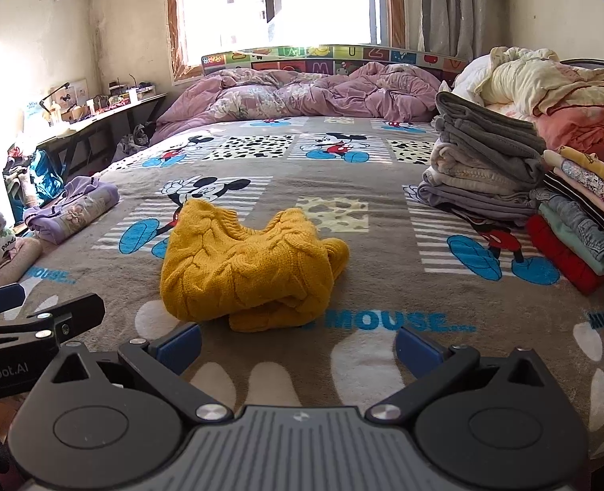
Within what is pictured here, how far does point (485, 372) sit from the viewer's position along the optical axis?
0.232ft

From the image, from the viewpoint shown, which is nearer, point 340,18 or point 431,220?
point 431,220

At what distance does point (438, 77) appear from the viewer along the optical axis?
1497mm

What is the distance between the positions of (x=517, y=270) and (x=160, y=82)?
2294 millimetres

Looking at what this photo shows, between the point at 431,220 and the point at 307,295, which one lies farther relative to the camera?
the point at 431,220

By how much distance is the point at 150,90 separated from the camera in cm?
171.0

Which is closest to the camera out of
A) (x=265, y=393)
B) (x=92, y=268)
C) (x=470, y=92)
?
(x=265, y=393)

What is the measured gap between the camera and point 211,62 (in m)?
1.626

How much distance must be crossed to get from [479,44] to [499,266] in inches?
69.02

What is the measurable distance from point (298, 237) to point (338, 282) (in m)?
0.117

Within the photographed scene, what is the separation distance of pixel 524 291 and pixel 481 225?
195 millimetres

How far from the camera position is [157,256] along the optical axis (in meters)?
0.451

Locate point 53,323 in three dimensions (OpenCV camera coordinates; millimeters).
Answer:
(-113, 35, 96)

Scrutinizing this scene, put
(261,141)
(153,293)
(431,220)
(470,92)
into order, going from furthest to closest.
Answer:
(261,141), (470,92), (431,220), (153,293)

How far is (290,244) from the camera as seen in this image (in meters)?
0.295

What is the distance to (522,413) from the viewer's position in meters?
0.044

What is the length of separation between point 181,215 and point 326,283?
9.33 inches

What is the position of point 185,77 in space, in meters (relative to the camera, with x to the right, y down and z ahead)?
(-0.813, -1.188, 1.733)

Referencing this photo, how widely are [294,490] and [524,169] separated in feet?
2.023

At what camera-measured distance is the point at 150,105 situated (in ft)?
6.015

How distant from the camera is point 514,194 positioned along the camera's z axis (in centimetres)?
48.5

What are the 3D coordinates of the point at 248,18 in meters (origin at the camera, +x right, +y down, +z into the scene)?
(-0.350, -1.523, 1.532)

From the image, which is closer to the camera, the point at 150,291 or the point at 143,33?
the point at 150,291
